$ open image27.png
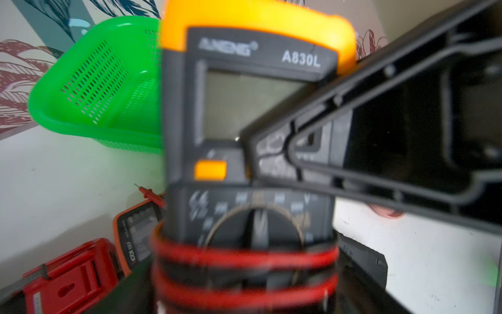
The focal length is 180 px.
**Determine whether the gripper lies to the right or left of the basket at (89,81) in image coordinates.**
right

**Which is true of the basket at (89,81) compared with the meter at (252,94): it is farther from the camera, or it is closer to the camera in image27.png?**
farther

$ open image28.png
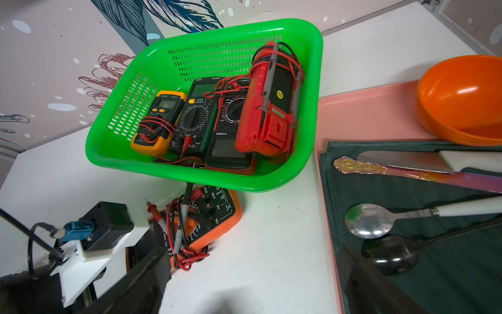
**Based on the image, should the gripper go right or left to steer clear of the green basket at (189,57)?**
right

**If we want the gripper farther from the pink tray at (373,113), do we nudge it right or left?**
left

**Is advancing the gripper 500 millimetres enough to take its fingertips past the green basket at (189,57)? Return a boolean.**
True

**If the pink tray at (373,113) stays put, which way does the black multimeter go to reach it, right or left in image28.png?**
right

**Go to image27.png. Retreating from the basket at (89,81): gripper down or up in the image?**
down

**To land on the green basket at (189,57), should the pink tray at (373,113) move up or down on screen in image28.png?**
up

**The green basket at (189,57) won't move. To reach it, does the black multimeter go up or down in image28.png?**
up

